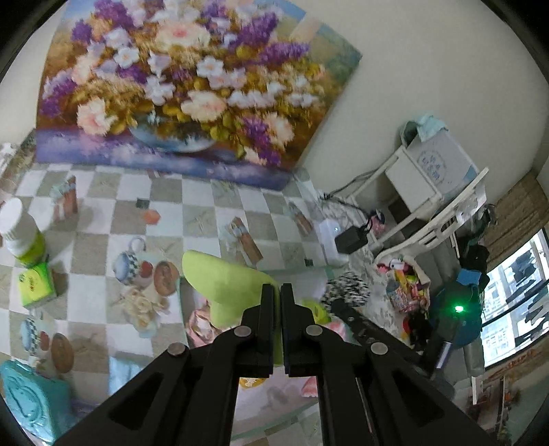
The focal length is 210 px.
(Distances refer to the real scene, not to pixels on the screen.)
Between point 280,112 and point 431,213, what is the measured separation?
0.534 meters

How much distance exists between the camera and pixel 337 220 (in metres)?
0.597

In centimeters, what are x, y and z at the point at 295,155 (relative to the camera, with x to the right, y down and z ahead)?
(5.0, -18.1, 45.3)

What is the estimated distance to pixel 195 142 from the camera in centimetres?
34.6

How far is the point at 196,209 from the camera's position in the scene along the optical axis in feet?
1.170

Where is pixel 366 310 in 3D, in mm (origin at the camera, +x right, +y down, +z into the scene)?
(229, 183, 459)

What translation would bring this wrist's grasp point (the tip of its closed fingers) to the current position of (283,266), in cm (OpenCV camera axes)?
(2.0, 2.2, 26.4)

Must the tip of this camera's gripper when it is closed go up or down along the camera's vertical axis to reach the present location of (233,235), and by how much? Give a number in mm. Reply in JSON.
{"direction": "up", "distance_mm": 36}

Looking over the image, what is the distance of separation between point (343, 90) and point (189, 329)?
0.570 m

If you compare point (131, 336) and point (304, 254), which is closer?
point (131, 336)

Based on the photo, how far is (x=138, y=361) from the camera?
7.43 inches

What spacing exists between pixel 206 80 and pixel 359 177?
58.3cm

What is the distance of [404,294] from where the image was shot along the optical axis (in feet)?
1.707

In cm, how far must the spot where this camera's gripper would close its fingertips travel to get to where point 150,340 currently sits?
20.4

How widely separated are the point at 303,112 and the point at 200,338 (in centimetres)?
43.3

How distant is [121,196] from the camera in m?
0.286

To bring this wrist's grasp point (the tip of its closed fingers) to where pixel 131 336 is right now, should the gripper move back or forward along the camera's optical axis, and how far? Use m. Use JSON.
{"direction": "forward", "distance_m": 0.071}

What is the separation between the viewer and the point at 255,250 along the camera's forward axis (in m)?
0.379

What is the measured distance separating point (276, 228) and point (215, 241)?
0.456 ft

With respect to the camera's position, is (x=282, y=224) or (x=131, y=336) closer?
(x=131, y=336)

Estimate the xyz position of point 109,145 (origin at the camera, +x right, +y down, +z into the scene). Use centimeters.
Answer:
(-29.7, -16.4, 26.8)

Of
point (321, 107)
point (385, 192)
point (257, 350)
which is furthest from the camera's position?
point (385, 192)

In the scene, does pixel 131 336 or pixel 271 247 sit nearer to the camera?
pixel 131 336

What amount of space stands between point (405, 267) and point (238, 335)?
75.7cm

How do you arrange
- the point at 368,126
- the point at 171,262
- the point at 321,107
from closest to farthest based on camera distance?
the point at 171,262 < the point at 321,107 < the point at 368,126

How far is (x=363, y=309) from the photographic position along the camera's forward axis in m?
0.450

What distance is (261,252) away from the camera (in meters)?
0.383
